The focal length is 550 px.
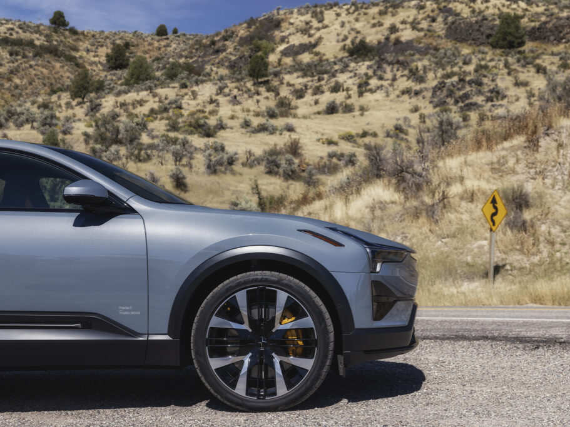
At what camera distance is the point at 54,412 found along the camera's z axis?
354 centimetres

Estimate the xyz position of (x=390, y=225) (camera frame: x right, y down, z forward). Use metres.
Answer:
(3.20, 0.36, 16.76)

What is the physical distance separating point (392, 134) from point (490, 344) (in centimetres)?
3133

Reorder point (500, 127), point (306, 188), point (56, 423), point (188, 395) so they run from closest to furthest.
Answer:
point (56, 423)
point (188, 395)
point (500, 127)
point (306, 188)

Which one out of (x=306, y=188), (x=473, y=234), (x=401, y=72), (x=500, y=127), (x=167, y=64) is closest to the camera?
(x=473, y=234)

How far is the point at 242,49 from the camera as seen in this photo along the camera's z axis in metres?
68.8

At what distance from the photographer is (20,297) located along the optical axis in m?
3.33

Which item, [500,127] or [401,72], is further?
[401,72]

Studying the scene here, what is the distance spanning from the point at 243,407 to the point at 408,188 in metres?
14.6

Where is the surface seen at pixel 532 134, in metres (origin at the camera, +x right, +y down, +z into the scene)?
(7.91, -2.54, 17.60)

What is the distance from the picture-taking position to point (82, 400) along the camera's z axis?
381 centimetres

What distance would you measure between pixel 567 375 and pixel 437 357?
1108 millimetres

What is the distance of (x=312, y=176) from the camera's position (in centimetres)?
2764

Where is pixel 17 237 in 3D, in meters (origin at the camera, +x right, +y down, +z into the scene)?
(-1.64, 0.15, 3.37)

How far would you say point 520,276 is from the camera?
13.5m

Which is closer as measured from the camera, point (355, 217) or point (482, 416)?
point (482, 416)

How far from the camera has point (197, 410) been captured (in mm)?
3553

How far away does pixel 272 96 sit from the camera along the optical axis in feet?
152

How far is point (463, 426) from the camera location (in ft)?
10.4

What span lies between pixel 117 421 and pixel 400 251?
6.86 feet

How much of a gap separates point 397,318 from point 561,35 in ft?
186

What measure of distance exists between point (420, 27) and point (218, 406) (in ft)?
208
